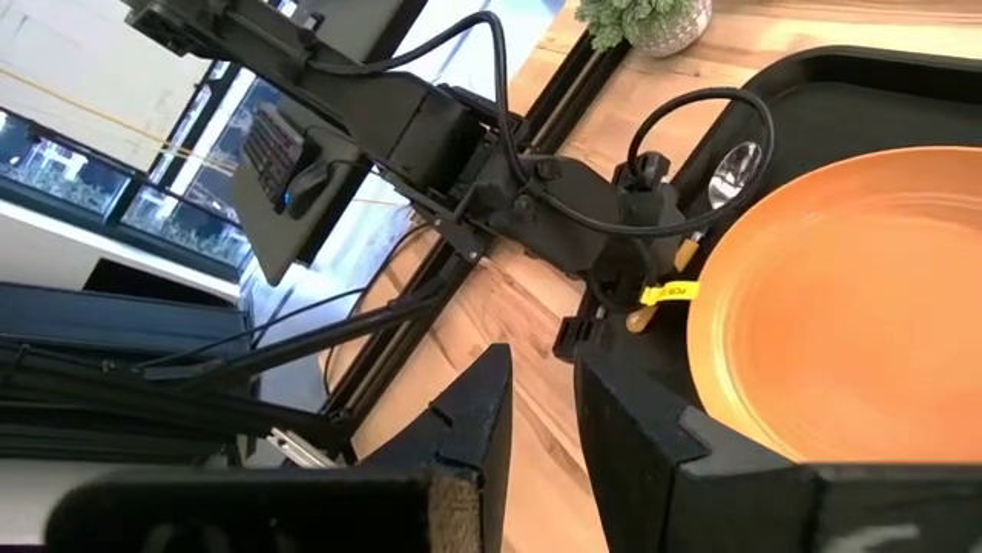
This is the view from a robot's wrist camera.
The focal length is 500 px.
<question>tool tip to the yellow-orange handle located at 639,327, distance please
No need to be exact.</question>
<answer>0.37 metres</answer>
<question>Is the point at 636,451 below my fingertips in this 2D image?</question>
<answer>yes</answer>
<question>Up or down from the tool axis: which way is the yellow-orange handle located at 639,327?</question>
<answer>down</answer>
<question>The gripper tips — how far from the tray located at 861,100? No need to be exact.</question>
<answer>0.44 metres</answer>
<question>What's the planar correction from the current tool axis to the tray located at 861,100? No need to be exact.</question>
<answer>0.28 metres to the right and 0.05 metres up</answer>
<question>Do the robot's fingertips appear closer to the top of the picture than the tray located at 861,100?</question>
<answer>no</answer>
